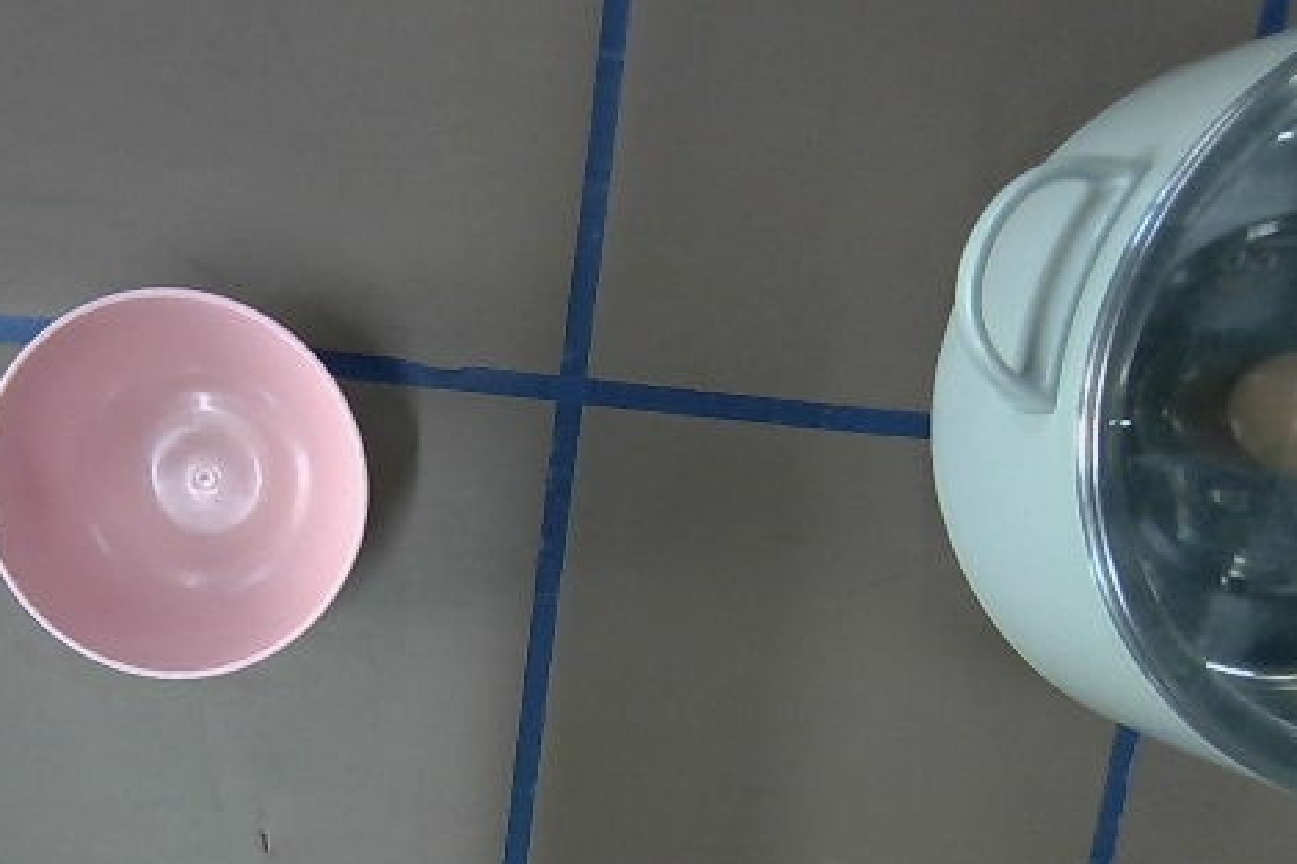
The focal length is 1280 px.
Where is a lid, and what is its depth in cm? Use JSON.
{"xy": [1218, 459], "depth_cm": 44.5}
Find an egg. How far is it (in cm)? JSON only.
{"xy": [1290, 407], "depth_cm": 42.5}
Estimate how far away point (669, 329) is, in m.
0.483
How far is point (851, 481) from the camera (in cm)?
49.4
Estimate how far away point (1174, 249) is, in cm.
36.0
